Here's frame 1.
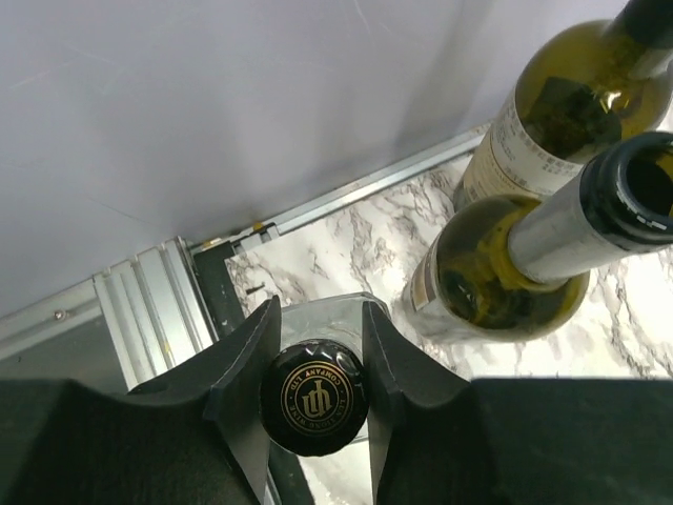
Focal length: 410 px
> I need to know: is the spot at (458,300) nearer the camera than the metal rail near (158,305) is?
yes
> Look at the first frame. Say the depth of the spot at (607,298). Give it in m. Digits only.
0.372
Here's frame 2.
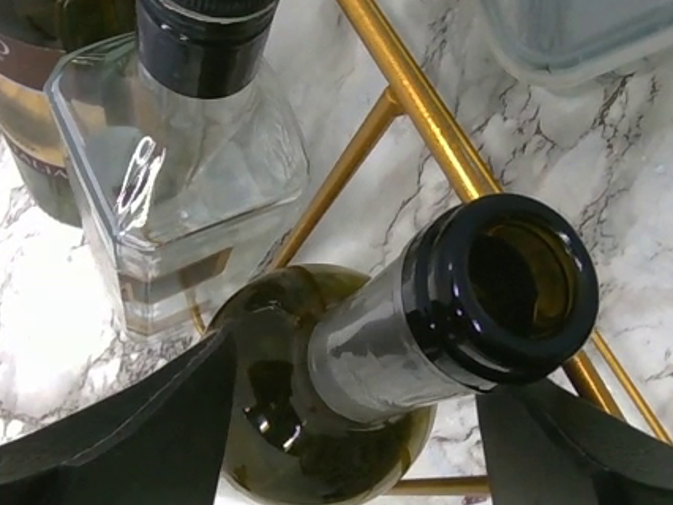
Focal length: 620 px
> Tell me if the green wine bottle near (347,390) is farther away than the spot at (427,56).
no
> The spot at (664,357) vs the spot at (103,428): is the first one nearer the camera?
no
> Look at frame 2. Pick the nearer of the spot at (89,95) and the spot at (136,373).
spot at (89,95)
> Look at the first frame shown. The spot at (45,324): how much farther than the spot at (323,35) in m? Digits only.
0.166
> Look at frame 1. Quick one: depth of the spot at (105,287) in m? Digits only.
0.402
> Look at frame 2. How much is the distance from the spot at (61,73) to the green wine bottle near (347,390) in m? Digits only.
0.127
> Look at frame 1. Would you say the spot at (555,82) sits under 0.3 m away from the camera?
yes
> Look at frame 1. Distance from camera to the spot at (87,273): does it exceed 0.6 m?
no
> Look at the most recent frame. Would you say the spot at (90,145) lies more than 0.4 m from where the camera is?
no
